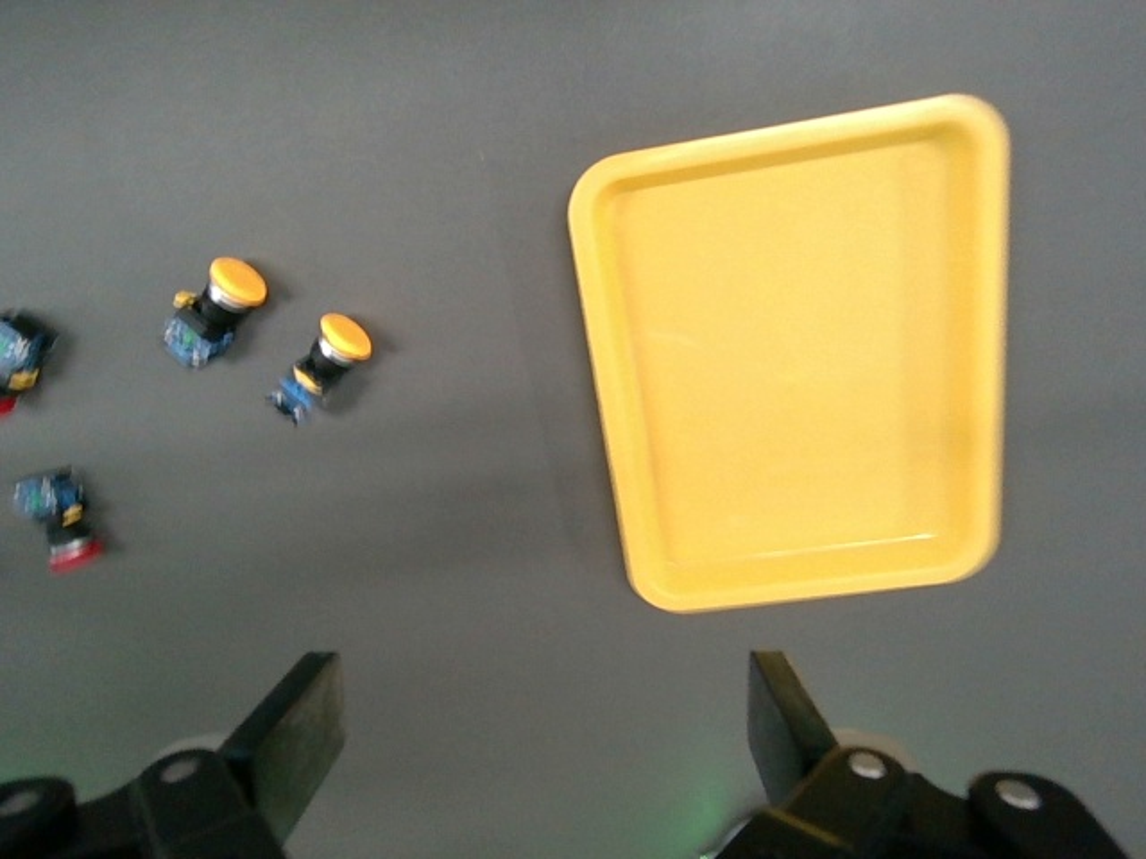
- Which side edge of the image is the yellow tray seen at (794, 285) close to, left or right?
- right
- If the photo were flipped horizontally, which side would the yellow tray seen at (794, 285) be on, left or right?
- left
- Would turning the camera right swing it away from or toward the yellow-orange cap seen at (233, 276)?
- away from
